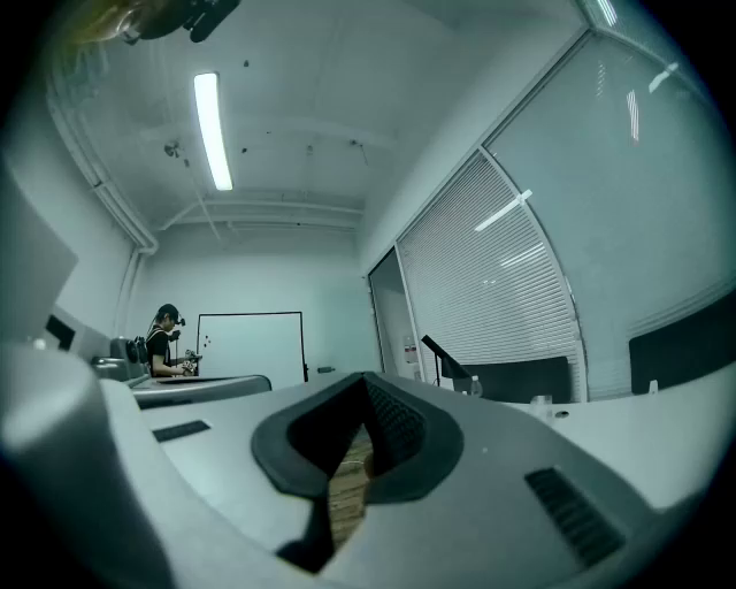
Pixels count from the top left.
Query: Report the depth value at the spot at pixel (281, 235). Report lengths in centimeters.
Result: 252.0 cm
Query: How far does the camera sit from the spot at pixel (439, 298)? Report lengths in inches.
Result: 52.5 in
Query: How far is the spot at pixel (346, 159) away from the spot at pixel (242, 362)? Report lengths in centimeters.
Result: 257.3 cm
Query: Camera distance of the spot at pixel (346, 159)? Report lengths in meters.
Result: 1.898 m
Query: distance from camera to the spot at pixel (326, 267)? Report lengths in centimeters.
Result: 254.9 cm
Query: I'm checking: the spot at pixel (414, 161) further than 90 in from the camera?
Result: no
